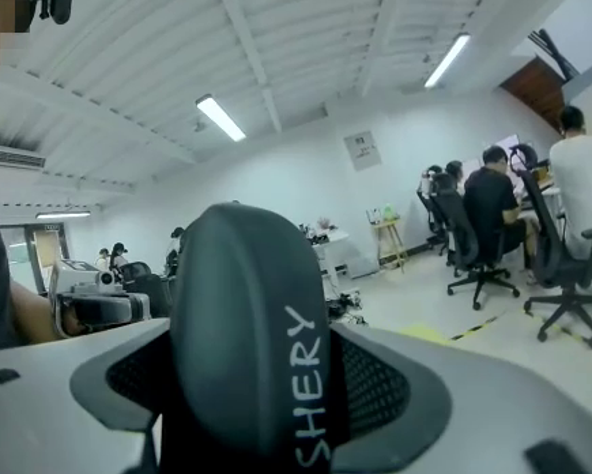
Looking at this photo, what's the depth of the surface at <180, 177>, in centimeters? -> 355.8 cm.
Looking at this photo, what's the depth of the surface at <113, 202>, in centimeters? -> 368.9 cm.
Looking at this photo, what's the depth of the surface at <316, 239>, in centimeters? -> 253.4 cm.
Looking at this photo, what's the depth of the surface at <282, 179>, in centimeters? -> 343.3 cm.
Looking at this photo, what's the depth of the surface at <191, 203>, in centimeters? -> 358.3 cm.
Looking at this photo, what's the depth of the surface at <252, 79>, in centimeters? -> 210.0 cm.
